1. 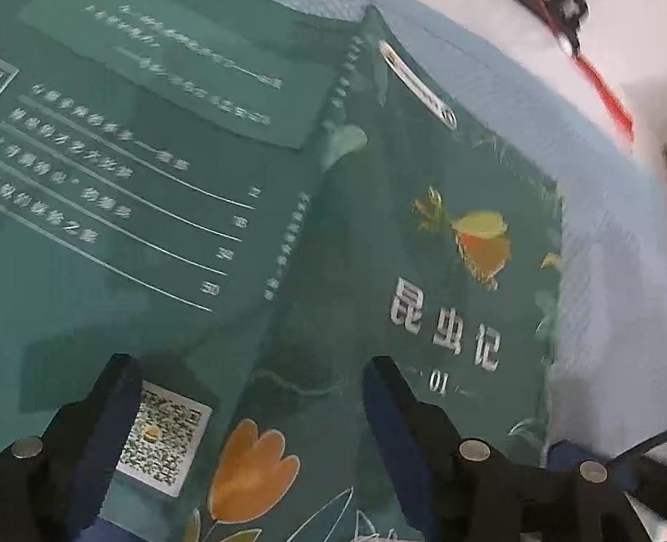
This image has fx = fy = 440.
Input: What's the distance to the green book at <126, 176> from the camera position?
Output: 4.8 inches
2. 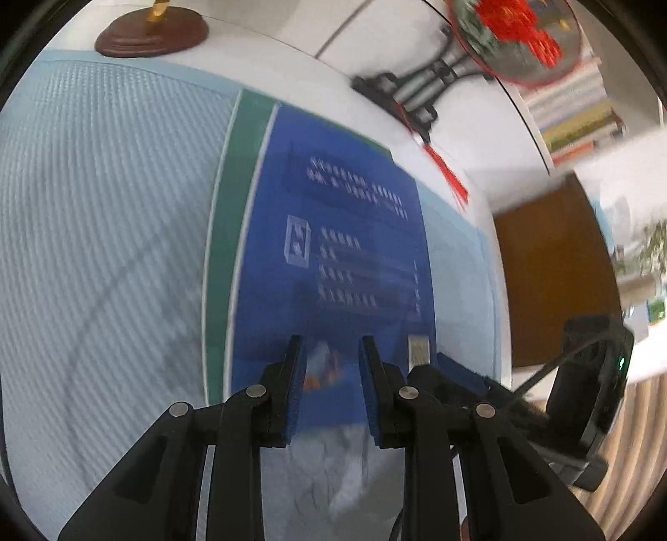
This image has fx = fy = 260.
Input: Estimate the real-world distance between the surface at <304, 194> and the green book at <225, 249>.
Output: 2.6 inches
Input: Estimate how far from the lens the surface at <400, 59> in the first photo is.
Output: 7.9 inches
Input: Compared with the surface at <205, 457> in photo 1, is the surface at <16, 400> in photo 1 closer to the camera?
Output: Yes
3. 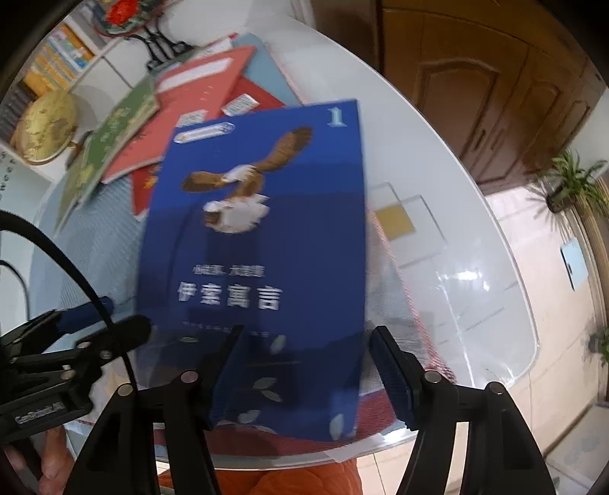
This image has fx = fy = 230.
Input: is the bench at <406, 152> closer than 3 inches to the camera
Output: No
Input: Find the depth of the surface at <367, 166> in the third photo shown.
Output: 6.1 inches
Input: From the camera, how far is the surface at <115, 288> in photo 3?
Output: 6.5 inches
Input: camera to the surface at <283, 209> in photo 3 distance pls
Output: 5.4 inches
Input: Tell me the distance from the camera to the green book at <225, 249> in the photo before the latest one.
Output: 4.9 inches
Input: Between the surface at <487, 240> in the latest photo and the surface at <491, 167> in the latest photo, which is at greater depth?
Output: The surface at <491, 167> in the latest photo
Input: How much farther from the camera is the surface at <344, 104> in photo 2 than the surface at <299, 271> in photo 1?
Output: 4.4 inches
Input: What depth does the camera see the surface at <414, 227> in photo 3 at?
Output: 5.5 inches
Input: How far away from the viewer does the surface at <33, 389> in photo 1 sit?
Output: 3.7 inches
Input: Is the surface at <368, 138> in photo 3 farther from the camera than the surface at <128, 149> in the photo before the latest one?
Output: Yes
